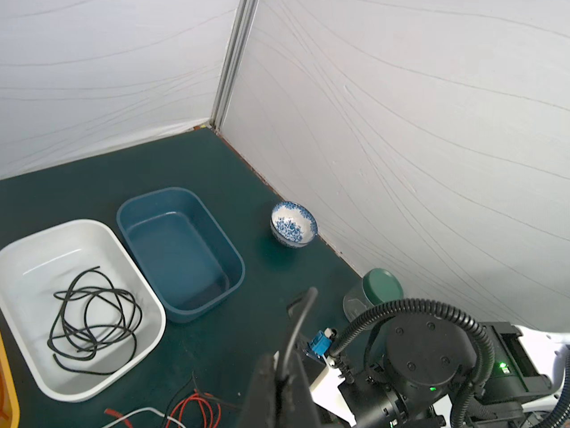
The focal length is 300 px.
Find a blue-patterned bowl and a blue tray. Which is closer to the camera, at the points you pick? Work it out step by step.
Blue-patterned bowl: pixel (292, 221), depth ~ 74.6 cm
Blue tray: pixel (185, 253), depth ~ 60.7 cm
Comparison: 60.7 < 74.6
Closer: blue tray
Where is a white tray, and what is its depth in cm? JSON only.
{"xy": [35, 266], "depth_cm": 48.4}
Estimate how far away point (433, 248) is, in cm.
66.3
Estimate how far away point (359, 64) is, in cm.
63.5
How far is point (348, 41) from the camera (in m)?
0.636
